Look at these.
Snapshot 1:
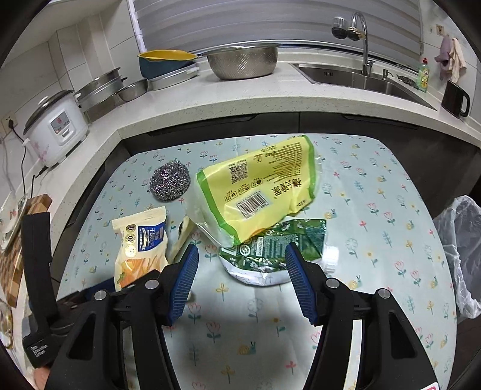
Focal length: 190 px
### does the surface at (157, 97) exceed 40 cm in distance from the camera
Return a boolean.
true

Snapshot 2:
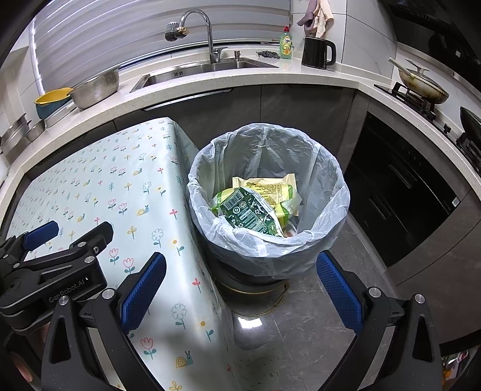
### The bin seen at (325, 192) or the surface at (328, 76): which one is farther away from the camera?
the surface at (328, 76)

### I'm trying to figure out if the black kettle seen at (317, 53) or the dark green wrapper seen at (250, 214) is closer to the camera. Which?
the dark green wrapper

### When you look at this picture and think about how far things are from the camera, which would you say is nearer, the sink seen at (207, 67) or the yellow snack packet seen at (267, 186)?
the yellow snack packet

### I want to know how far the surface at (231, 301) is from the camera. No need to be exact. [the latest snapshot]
80 cm

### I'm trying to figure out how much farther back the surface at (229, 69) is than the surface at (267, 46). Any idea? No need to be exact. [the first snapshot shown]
7 cm

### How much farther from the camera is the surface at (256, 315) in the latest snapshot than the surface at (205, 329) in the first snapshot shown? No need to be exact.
59 cm

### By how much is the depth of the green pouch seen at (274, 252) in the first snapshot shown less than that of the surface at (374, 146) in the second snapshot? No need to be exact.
51 cm

